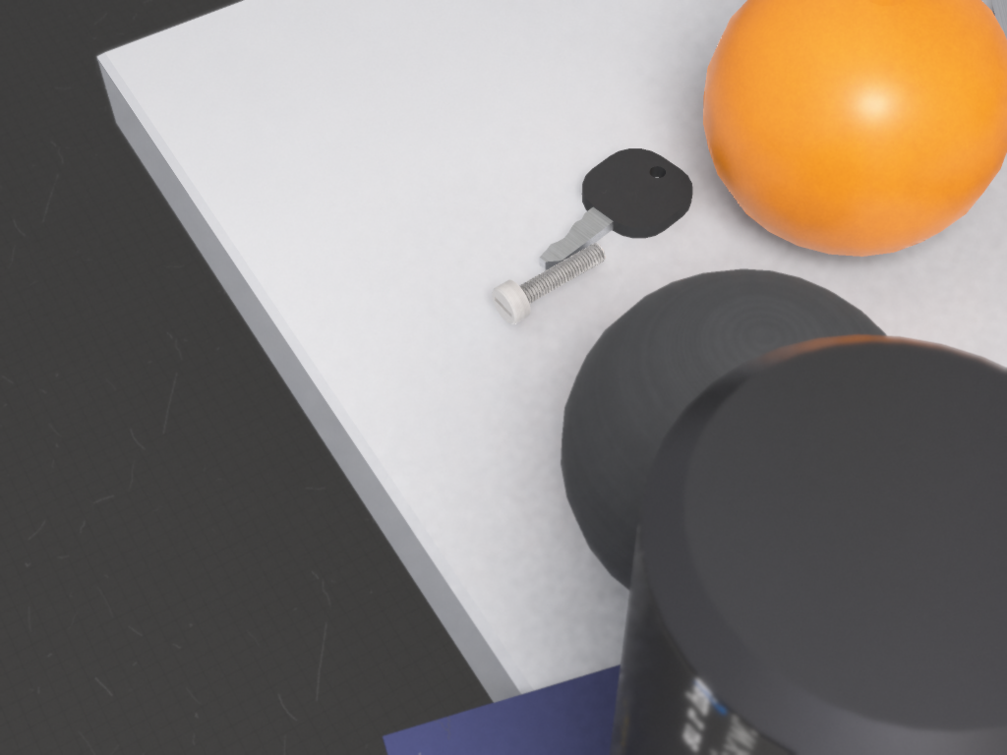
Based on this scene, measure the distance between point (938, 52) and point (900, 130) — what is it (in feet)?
0.059

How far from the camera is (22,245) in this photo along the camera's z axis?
1201 millimetres

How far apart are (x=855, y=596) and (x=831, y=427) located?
0.78 inches

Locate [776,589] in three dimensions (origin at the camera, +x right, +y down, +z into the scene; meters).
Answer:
(0.026, 0.020, 0.141)

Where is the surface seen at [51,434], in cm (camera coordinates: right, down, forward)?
(-33.4, 4.2, 108.7)

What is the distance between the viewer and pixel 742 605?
0.461ft

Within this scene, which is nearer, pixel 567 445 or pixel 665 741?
pixel 665 741

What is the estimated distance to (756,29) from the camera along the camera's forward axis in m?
0.315

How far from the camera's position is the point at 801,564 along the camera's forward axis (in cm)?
14.3

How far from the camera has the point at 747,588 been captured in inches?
5.57

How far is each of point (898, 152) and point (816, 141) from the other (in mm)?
17

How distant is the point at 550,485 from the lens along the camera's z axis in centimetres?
31.0

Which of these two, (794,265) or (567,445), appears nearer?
(567,445)

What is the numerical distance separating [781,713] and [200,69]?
0.974 ft

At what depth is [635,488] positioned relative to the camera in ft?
0.813

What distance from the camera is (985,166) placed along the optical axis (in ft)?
1.030

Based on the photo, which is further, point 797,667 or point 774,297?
point 774,297
